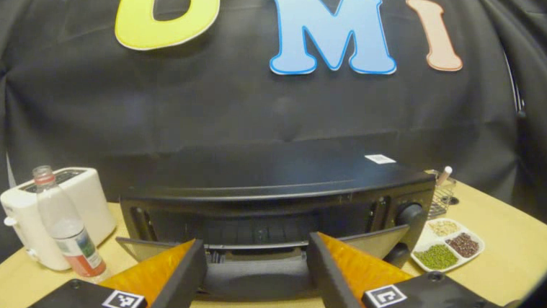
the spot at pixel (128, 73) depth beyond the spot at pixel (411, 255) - 6.6 inches
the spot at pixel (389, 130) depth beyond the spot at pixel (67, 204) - 14.4 inches
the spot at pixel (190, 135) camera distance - 21.6 inches
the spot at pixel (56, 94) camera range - 17.2 inches
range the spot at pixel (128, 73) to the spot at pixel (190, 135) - 10.0 inches
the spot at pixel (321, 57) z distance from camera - 21.1 inches
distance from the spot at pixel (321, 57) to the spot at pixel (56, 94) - 30.9 inches
